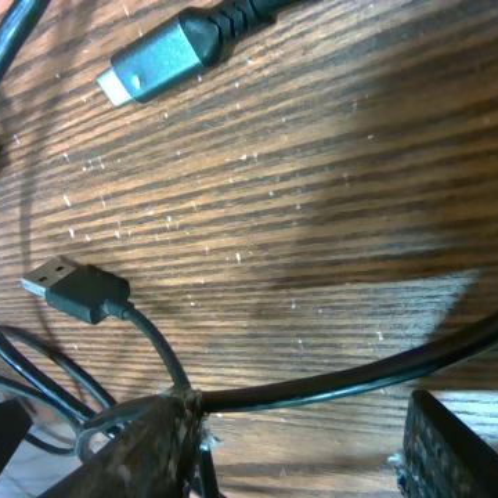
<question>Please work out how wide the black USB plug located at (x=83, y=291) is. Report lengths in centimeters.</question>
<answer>1.5 centimeters</answer>
